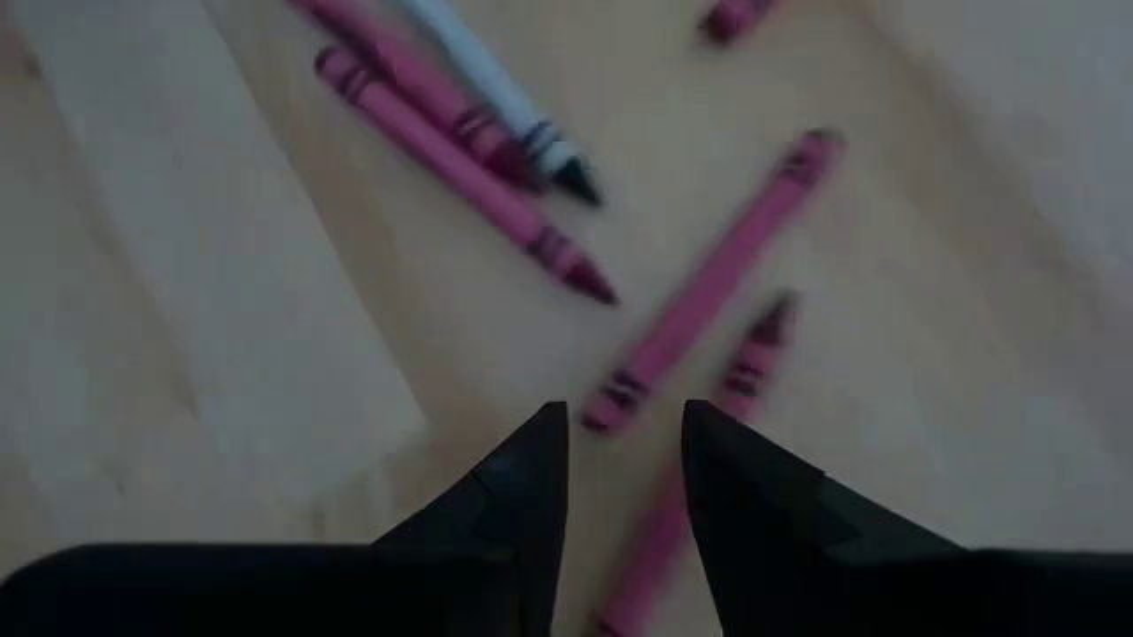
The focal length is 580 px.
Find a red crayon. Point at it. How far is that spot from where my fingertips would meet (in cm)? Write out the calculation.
Where the fingertips would meet: at (626, 419), depth ≈ 10.9 cm
Red crayon: at (462, 117), depth ≈ 13.4 cm
Ahead = object depth - fingertip depth = 13.4 - 10.9 = 2.5 cm
Right of the fingertips ≈ -3.6 cm
Down from the fingertips ≈ -6.6 cm
Total distance = √(ahead² + right² + down²) = √(2.5² + (-3.6)² + (-6.6)²) = 7.9 cm
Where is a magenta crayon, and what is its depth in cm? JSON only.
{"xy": [344, 71], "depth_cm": 14.0}
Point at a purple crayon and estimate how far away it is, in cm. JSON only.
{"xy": [666, 531], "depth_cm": 12.3}
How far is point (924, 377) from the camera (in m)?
0.124
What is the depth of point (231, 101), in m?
0.144
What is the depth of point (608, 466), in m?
0.127
